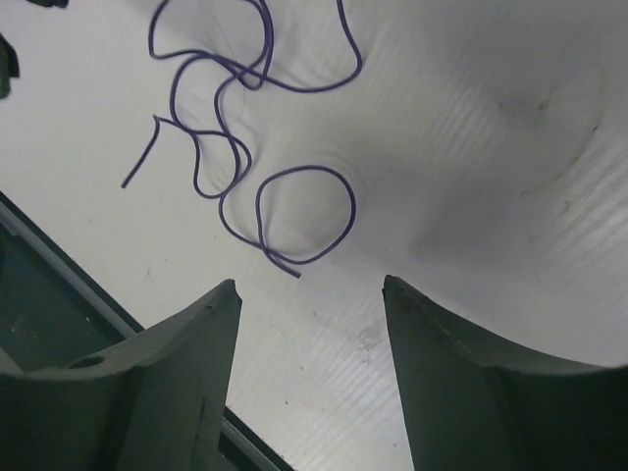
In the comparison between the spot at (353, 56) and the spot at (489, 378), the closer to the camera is the spot at (489, 378).
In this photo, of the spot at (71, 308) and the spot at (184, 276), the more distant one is the spot at (71, 308).
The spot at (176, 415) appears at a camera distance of 8 centimeters.
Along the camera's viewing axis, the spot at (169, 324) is 10 centimeters out.
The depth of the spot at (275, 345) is 21 centimeters.
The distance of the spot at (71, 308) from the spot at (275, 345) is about 18 centimeters.
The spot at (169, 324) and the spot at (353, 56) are 12 centimeters apart.
